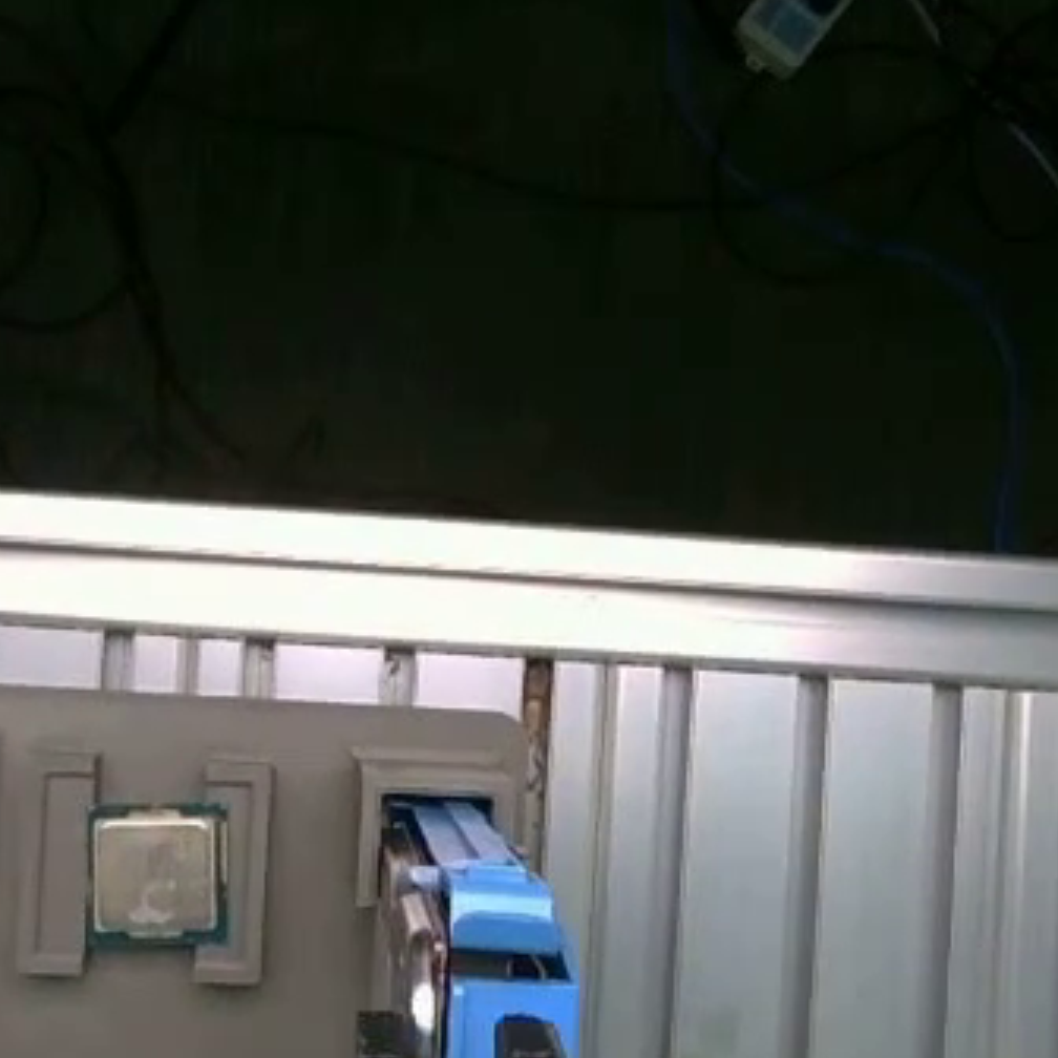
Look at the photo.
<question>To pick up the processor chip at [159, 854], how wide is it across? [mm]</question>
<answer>34mm</answer>
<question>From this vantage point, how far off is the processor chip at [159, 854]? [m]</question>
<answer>0.329m</answer>
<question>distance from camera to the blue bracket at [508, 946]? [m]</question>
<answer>0.189m</answer>
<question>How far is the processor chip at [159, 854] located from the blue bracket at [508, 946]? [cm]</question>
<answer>16.1cm</answer>
